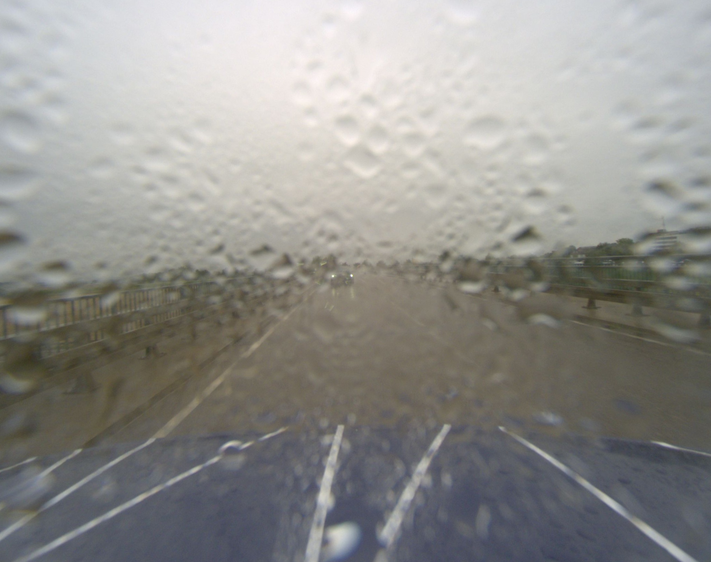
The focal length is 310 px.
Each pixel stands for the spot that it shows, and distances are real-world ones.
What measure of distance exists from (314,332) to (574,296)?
7352mm

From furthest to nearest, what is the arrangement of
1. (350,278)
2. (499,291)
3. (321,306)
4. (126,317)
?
(350,278), (499,291), (321,306), (126,317)

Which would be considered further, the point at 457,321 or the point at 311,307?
the point at 311,307

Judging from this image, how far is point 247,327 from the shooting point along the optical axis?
8.22 metres

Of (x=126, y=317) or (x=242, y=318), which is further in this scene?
(x=242, y=318)

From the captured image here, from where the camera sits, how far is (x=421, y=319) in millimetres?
9085

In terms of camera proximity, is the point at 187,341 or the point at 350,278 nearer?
the point at 187,341

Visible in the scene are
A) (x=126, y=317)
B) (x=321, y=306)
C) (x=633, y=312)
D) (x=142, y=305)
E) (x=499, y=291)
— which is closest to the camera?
(x=126, y=317)

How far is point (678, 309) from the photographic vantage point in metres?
6.44

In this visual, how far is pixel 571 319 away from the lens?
27.5 feet

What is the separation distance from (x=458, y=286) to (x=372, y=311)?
32.2 ft

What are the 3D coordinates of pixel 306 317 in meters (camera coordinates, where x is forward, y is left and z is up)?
(10.11, 1.61, -1.15)

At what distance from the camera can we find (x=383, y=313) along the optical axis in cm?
1032

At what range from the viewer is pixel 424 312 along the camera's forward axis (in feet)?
34.5

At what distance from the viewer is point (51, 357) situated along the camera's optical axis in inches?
126

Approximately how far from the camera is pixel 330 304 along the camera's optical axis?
13.1 meters

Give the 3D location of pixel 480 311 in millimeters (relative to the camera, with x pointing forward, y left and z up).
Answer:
(10135, -3887, -947)

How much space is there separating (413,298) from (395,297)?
3.24 feet

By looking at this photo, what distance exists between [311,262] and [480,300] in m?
66.2

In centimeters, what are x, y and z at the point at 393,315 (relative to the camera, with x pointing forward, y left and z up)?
(1004, -115, -106)

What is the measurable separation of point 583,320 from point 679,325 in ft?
5.30

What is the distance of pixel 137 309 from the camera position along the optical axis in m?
6.03

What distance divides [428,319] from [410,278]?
65.2 feet
